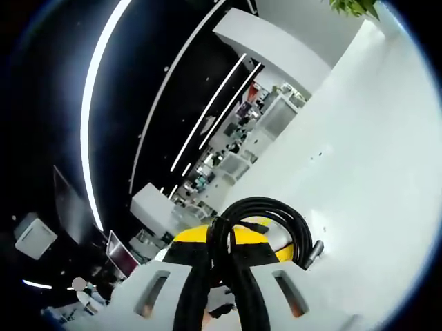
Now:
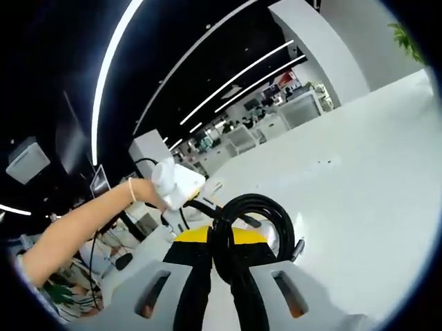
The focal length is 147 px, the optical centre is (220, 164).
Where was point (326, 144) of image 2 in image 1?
[312, 138]
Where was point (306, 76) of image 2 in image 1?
[269, 82]
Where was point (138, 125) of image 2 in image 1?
[132, 183]
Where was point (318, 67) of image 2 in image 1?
[276, 68]
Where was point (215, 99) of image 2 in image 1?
[195, 136]
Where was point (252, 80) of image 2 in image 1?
[222, 106]
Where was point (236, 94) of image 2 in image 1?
[213, 124]
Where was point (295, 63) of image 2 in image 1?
[255, 73]
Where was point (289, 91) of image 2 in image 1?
[260, 102]
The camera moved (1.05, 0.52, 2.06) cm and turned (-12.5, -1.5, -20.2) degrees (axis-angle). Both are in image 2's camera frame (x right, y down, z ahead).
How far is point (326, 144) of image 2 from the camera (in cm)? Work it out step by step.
Same point in image 1: (312, 138)
Lens distortion: too large to triangulate
Depth ≈ 39.4 cm
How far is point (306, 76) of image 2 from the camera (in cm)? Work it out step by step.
Same point in image 1: (269, 82)
Lens distortion: too large to triangulate
Depth ≈ 349.8 cm
